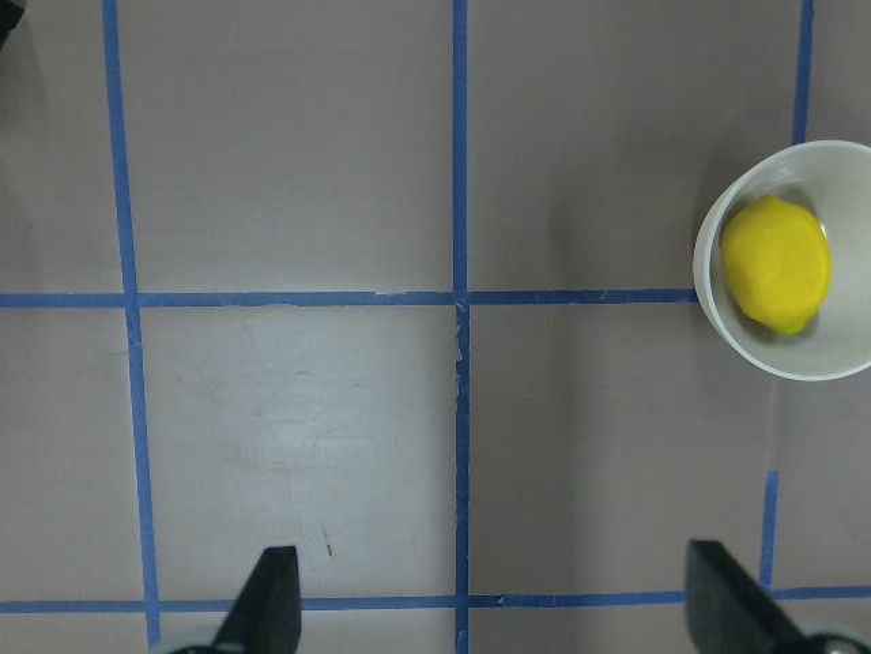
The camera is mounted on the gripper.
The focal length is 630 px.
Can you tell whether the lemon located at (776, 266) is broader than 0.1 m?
No

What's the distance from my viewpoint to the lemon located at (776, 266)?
40.9 cm.

